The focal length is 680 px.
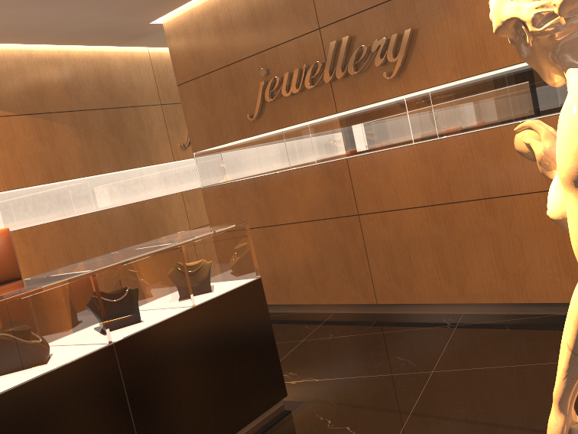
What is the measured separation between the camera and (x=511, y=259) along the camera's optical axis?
16.8ft

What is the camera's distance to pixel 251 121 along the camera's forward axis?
6771 mm

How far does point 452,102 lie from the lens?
5208 mm

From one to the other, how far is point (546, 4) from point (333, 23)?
4.69 meters

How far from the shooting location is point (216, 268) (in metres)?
4.00

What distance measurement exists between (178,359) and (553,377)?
7.00ft

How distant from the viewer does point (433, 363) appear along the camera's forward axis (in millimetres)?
4555

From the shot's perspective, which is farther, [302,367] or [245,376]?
[302,367]

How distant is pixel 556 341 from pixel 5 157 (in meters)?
5.41

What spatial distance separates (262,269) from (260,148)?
1.28 metres

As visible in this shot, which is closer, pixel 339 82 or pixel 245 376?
pixel 245 376

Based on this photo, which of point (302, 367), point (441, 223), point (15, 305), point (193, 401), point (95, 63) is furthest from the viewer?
point (95, 63)

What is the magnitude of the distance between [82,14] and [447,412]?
196 inches

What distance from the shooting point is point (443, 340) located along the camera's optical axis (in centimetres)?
501

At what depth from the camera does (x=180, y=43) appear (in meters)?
7.27

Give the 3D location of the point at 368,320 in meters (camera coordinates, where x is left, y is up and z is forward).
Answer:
(-0.71, -0.92, 6.04)

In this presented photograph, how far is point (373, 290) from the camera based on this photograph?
6132mm

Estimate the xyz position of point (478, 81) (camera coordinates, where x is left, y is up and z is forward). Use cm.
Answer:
(-140, 100, 502)

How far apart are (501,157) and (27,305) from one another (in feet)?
11.5

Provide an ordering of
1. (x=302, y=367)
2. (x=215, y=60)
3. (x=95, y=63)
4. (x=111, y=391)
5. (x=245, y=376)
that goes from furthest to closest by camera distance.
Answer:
(x=95, y=63) > (x=215, y=60) > (x=302, y=367) > (x=245, y=376) > (x=111, y=391)

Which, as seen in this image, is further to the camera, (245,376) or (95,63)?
(95,63)

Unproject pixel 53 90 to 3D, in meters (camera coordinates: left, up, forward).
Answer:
(2.57, 1.38, 7.46)

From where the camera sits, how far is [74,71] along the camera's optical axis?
7719mm
